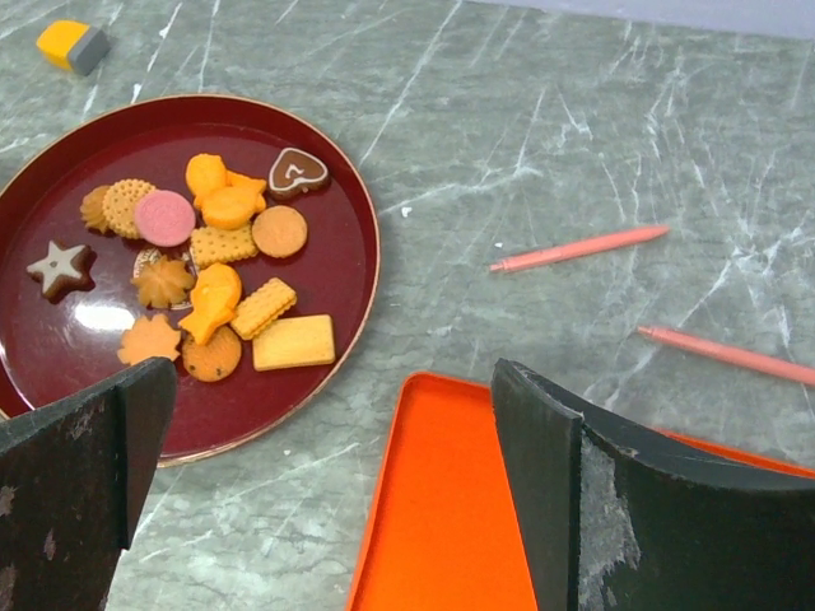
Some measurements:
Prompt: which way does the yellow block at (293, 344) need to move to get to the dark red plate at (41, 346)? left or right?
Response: left

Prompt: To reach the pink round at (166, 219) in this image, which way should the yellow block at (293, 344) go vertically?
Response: up

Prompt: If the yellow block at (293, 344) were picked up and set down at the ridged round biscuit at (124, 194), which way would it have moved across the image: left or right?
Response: left

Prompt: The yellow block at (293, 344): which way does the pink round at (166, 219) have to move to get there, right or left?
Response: right

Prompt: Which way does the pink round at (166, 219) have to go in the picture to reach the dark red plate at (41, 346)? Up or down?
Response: down

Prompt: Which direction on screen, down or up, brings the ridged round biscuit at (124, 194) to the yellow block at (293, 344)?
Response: down

